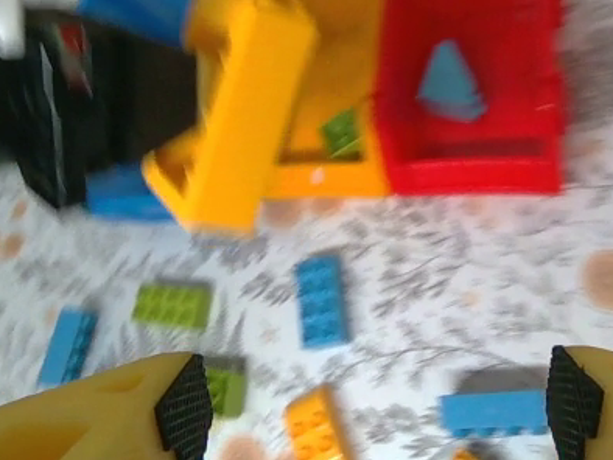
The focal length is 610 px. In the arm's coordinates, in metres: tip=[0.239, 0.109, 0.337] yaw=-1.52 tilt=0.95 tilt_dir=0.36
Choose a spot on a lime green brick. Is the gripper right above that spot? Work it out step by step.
Lime green brick: pixel (229, 386)
Going straight down, the gripper lands at: (588, 416)
Error right in the image ≈ -0.245 m
Error up in the image ≈ 0.026 m
Image right, in the arm's axes = (cos(yaw), sin(yaw)) = (cos(-1.52), sin(-1.52)) = (0.051, -0.999)
Image up, in the arm's axes = (-sin(yaw), cos(yaw)) = (0.999, 0.051)
Move = error right × image right + error up × image up = -0.245 × (0.051, -0.999) + 0.026 × (0.999, 0.051) = (0.013, 0.246) m
Goal = tip + move = (0.239, 0.109) + (0.013, 0.246) = (0.252, 0.355) m
Length of the move = √(0.013² + 0.246²) = 0.246 m
Lined up (within 0.02 m)? 0.246 ≥ 0.02, so no
